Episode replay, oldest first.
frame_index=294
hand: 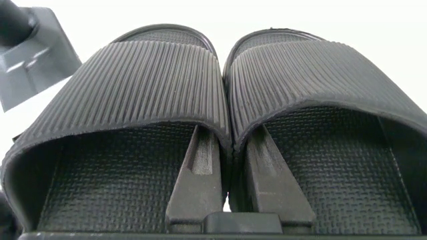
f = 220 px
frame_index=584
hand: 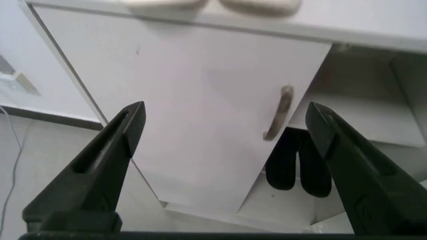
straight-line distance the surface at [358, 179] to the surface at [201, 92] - 19 cm
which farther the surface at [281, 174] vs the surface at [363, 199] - the surface at [281, 174]
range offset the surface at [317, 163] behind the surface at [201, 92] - 23 cm
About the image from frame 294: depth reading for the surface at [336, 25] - 35 cm
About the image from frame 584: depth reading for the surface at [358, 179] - 8 cm
